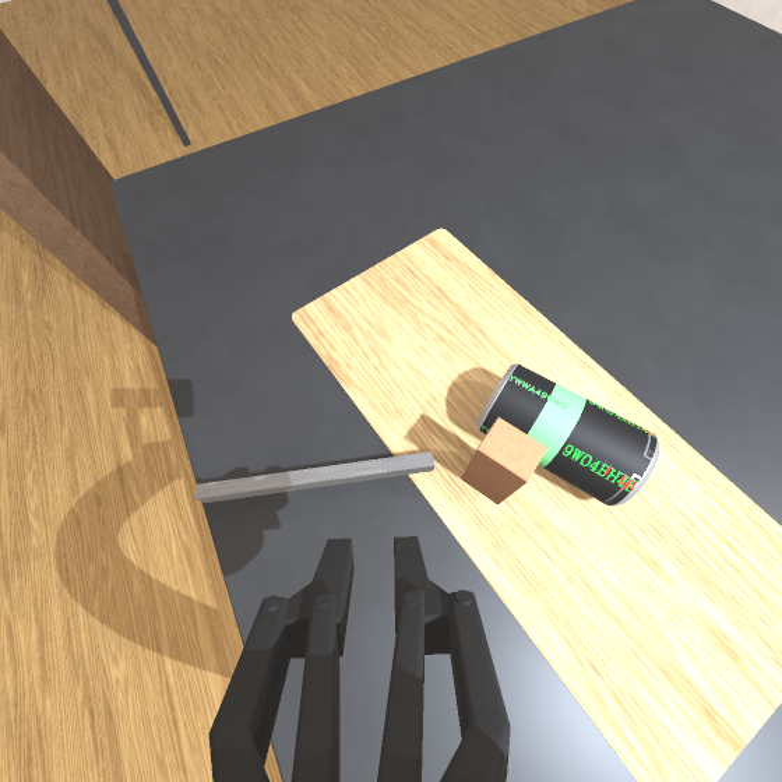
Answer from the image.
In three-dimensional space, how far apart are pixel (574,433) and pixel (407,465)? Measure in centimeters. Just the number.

13.2

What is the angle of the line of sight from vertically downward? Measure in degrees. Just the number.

26

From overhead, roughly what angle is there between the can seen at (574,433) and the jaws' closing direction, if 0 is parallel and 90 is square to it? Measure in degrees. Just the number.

36

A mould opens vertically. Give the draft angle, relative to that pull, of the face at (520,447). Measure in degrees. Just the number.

90

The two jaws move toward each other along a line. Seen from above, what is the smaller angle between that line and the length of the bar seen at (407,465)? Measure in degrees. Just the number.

6

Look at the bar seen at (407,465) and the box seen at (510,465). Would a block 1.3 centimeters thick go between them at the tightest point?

yes

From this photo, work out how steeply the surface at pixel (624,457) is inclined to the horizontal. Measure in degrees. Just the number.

17

